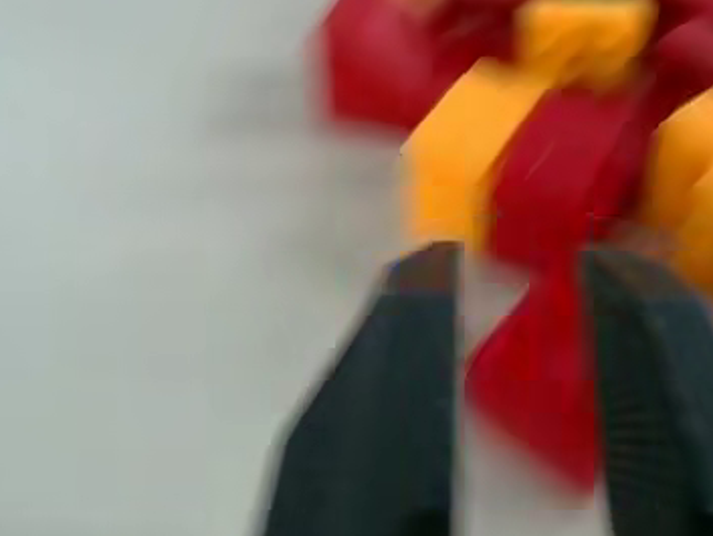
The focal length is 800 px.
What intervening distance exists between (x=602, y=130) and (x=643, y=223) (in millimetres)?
26

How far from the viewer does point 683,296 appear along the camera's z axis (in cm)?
7.4

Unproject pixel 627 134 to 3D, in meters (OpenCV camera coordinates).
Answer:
(0.060, -0.030, 0.170)

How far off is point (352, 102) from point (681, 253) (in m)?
0.091

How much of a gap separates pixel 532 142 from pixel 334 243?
0.172 ft

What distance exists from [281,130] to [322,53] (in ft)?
0.082

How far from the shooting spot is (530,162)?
164 mm

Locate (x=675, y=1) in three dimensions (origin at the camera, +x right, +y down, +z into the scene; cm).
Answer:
(8.2, -6.9, 19.3)

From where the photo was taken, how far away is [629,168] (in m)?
0.172

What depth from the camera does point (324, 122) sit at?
8.52 inches

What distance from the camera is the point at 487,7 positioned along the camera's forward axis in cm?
19.5

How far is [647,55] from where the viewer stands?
19.1cm

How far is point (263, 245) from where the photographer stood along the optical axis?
0.624 feet

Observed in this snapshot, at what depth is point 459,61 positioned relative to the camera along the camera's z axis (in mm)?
196

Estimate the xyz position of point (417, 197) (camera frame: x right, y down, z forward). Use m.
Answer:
(0.014, -0.016, 0.177)

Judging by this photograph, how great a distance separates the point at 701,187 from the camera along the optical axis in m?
0.153

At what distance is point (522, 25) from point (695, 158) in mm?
55
